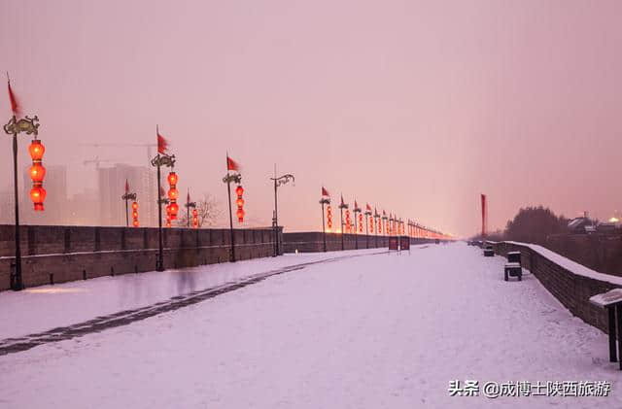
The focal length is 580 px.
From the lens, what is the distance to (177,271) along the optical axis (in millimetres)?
36719

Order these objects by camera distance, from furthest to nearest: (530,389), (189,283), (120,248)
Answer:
1. (120,248)
2. (189,283)
3. (530,389)

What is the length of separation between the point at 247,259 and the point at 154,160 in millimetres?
16839

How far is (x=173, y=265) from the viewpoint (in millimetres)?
40000

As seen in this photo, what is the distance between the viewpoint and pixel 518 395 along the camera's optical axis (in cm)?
761

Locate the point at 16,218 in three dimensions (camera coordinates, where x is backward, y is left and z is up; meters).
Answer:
(-24.42, 12.46, -0.57)

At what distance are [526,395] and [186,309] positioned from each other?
39.7 feet

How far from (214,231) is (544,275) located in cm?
3031

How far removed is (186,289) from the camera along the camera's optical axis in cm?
2419

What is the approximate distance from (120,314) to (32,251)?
11.2 m

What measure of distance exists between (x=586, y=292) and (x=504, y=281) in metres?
13.0

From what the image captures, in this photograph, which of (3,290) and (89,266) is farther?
(89,266)

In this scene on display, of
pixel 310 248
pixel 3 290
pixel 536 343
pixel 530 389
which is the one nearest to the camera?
pixel 530 389

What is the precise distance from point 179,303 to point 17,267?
8849mm

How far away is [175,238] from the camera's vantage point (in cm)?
4041

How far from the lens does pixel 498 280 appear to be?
2656 centimetres

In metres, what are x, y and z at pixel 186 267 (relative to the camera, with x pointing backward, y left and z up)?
(-40.81, 8.81, -4.46)

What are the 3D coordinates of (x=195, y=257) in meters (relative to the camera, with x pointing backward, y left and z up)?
(-42.78, 8.52, -3.95)

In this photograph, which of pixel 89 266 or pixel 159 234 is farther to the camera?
pixel 159 234

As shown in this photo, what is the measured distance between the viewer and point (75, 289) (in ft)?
80.6

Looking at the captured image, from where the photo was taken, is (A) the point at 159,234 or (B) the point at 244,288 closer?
(B) the point at 244,288

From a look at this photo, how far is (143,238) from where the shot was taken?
117 feet

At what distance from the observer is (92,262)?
30.2 m
